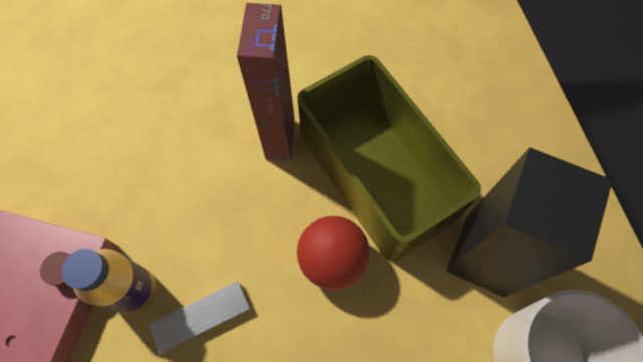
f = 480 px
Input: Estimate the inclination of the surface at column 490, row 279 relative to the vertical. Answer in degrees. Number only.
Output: 0
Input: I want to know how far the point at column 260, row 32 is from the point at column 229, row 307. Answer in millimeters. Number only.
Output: 245
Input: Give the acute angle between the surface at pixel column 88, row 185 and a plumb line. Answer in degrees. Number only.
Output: 90
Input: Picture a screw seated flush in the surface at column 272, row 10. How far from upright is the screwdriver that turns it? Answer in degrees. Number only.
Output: 0
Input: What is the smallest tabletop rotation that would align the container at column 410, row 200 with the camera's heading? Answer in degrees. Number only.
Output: 31
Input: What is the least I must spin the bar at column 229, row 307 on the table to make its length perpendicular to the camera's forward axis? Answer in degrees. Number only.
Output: 26
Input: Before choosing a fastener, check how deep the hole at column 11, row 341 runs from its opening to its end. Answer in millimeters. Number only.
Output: 4
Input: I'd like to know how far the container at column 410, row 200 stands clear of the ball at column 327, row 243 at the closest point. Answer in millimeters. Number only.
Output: 11
